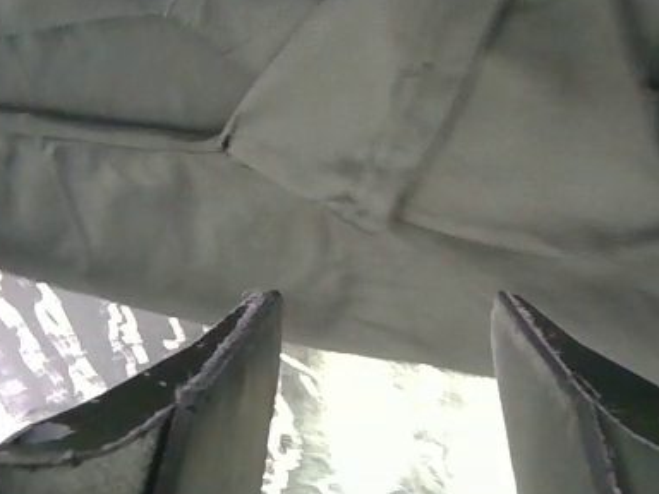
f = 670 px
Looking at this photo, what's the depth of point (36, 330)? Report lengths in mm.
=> approximately 451 mm
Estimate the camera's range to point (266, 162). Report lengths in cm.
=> approximately 26.4 cm
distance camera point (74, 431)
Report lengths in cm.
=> approximately 7.9 cm
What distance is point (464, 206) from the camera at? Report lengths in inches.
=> approximately 8.9 in
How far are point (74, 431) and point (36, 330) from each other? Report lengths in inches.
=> approximately 16.0 in
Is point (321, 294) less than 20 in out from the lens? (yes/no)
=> yes
